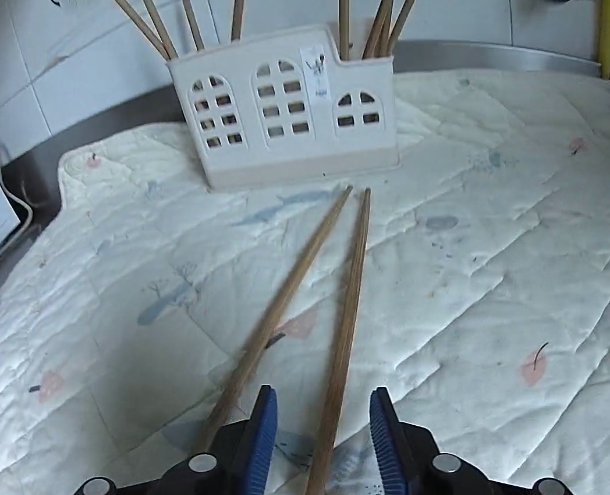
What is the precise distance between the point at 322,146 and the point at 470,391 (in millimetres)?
241

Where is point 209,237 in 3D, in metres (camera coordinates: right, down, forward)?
(-0.078, -0.010, 0.286)

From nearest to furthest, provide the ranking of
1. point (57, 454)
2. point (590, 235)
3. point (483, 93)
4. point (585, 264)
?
point (57, 454) < point (585, 264) < point (590, 235) < point (483, 93)

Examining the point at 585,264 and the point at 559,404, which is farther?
the point at 585,264

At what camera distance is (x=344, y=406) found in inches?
5.74

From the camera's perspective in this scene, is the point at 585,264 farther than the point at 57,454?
Yes

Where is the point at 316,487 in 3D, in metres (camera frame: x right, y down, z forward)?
(0.004, 0.092, 0.117)

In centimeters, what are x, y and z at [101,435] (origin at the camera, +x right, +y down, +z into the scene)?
(-11.3, 9.6, 15.2)

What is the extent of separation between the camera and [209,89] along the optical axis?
0.290 m

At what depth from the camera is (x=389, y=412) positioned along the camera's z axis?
0.093m

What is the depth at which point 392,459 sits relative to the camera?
0.075 metres

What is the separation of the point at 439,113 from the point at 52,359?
42.2 centimetres

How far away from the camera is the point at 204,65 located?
0.276 m

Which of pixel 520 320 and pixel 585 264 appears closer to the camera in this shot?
pixel 520 320

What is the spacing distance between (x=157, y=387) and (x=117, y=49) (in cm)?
44.1

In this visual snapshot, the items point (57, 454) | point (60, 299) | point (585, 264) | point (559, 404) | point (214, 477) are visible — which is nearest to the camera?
point (214, 477)

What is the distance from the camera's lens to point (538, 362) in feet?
0.455

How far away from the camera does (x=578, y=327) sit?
14.8 centimetres

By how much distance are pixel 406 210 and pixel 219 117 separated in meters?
0.184

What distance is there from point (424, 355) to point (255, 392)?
0.083 meters

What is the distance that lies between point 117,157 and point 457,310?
1.504 feet

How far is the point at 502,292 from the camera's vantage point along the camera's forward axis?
0.180 meters

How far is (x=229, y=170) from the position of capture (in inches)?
13.36
